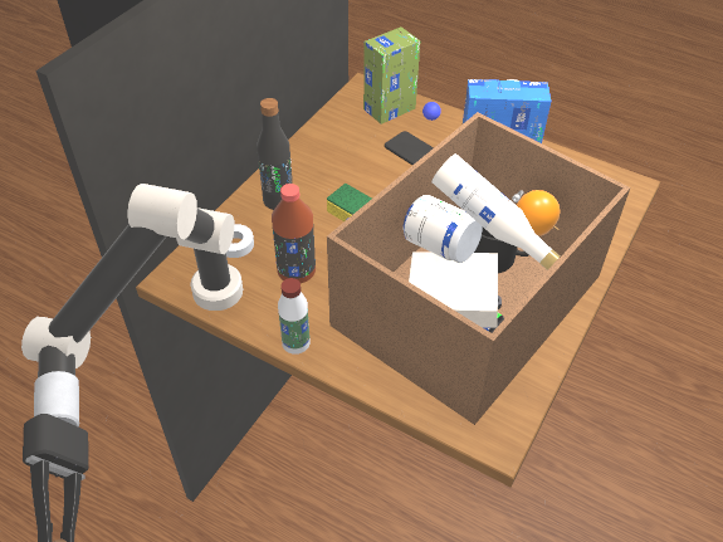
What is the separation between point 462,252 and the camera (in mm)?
1273

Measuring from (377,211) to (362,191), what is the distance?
32.1 centimetres

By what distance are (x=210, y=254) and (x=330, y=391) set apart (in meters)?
0.294

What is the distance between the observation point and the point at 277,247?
1355mm

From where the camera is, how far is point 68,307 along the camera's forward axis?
1.148 metres

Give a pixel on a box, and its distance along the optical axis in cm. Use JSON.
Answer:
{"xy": [460, 283], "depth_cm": 127.0}

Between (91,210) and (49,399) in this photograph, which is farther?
(91,210)

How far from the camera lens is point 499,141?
4.525ft

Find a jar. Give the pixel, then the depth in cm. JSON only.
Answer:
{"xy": [441, 229], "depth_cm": 125.8}

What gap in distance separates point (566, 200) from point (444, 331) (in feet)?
1.290

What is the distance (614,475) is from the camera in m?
2.117

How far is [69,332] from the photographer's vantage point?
1156mm

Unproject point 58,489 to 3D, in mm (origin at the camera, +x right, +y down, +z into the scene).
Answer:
(-790, 570, 2088)

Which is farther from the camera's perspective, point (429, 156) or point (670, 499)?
point (670, 499)

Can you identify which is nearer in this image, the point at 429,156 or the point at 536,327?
the point at 536,327

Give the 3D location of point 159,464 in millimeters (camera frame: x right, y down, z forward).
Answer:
(-542, 519, 2136)

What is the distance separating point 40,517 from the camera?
998 mm

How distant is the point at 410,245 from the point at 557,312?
293 mm

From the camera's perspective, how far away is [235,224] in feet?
4.851

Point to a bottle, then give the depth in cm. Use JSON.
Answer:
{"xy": [273, 155], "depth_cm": 142.8}
